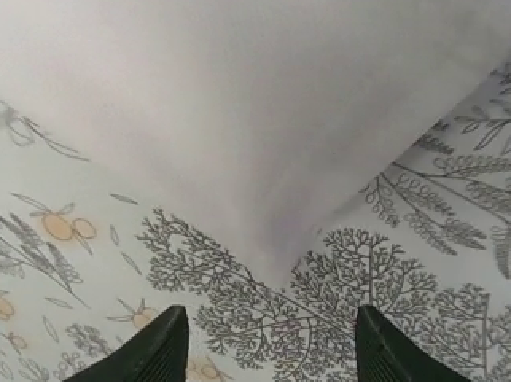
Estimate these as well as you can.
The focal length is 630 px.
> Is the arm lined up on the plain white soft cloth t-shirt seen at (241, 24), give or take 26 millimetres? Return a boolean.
False
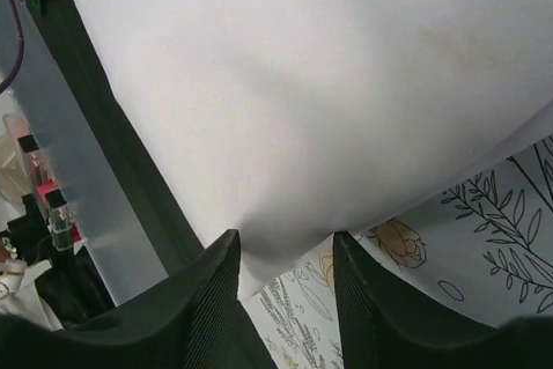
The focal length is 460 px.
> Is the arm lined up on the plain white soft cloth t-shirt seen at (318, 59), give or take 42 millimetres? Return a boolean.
False
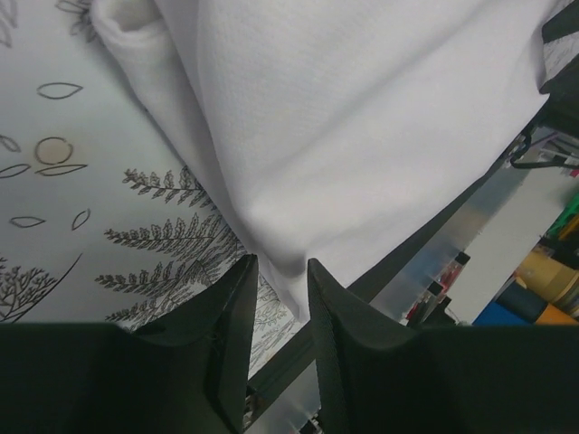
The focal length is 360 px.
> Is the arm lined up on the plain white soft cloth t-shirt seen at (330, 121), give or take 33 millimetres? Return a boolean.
False
